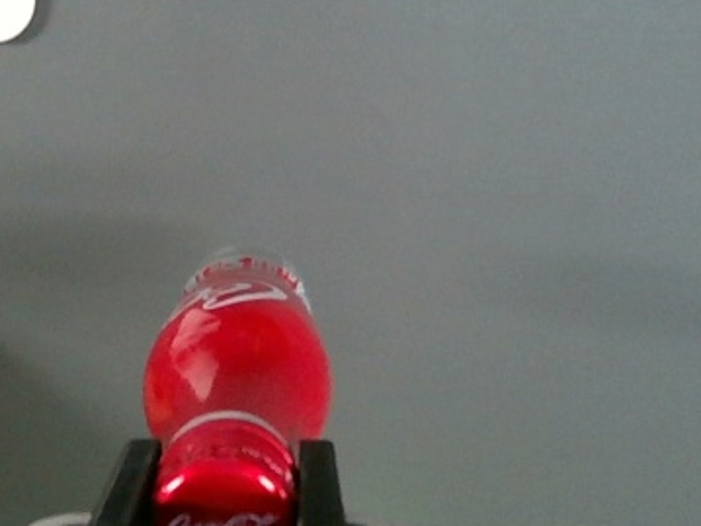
What is the depth value of the surface at <180, 327>?
About 0.184m.

Depth to the surface at <241, 368>, please.
About 0.170m.

For the log: distance between the surface at <241, 368> and the surface at <55, 311>?
About 0.512m.

